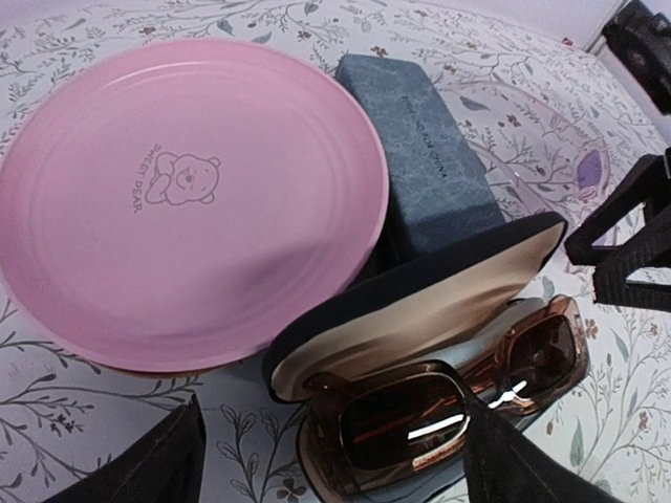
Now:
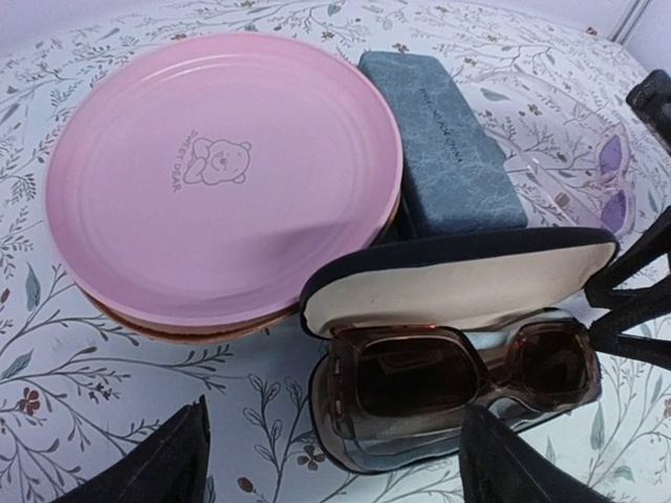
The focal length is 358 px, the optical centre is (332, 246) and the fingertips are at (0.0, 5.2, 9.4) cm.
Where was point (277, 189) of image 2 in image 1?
[248, 210]
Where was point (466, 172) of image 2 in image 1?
[450, 188]
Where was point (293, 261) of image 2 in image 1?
[268, 290]
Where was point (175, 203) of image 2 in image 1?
[136, 225]
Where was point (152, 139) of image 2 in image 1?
[113, 150]
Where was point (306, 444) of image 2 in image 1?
[285, 478]
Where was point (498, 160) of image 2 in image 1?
[481, 175]
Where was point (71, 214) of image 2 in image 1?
[21, 235]
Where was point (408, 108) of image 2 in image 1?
[390, 117]
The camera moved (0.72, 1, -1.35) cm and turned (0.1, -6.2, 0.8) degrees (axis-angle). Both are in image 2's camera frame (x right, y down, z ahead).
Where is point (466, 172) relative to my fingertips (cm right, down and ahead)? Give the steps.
Match in image 1: (450, 188)
Lens distortion: too large to triangulate
Depth ≈ 18.8 cm
Right of the camera ≈ 7.5 cm
Down from the camera ≈ -4.1 cm
From the fingertips = (right, down, depth) - fingertips = (7.5, -4.1, 18.8) - (0.0, 5.2, 9.4) = (7.5, -9.3, 9.4) cm
Between the fingers? no
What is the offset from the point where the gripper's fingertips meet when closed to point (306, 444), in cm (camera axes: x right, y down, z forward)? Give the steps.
Match in image 1: (285, 478)
Lens distortion: too large to triangulate
Depth ≈ 14.6 cm
Right of the camera ≈ -1.2 cm
Down from the camera ≈ 9.1 cm
From the fingertips = (right, down, depth) - fingertips = (-1.2, 9.1, 14.6) - (0.0, 5.2, 9.4) = (-1.2, 3.9, 5.2) cm
Between the fingers? no
